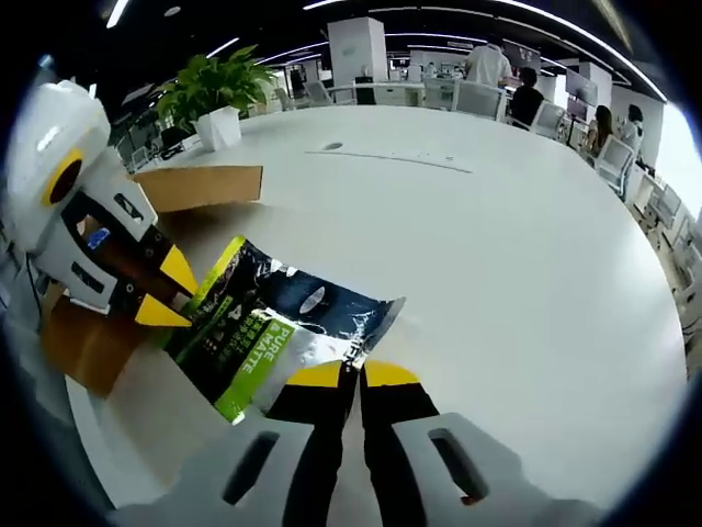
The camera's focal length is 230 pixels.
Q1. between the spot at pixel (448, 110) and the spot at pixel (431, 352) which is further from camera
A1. Of the spot at pixel (448, 110) and the spot at pixel (431, 352), the one with the larger depth is the spot at pixel (448, 110).

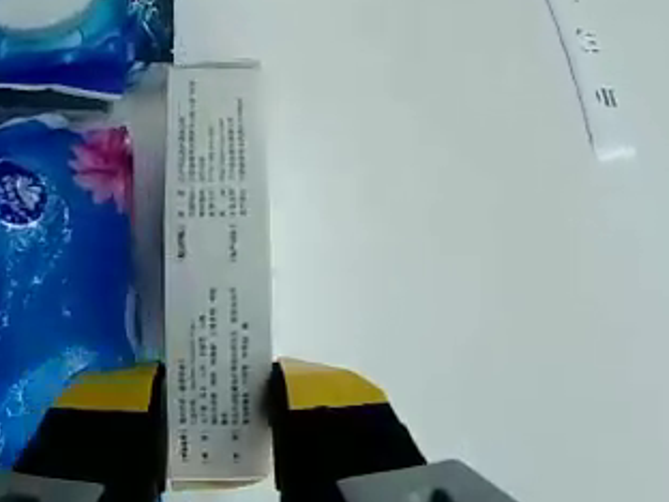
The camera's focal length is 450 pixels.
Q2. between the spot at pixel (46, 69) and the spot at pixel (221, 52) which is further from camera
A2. Of the spot at pixel (46, 69) and the spot at pixel (221, 52), the one with the larger depth is the spot at pixel (221, 52).

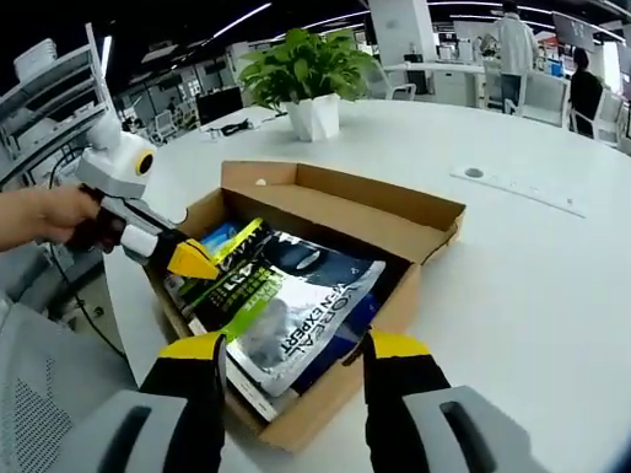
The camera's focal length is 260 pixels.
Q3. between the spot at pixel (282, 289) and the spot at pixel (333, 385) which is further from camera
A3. Of the spot at pixel (282, 289) and the spot at pixel (333, 385), the one with the larger depth is the spot at pixel (282, 289).

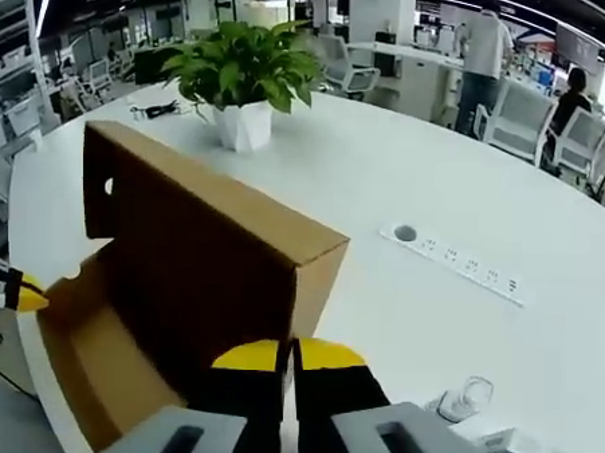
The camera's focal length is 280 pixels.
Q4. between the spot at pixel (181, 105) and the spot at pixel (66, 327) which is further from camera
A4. Of the spot at pixel (181, 105) and the spot at pixel (66, 327), the one with the larger depth is the spot at pixel (181, 105).

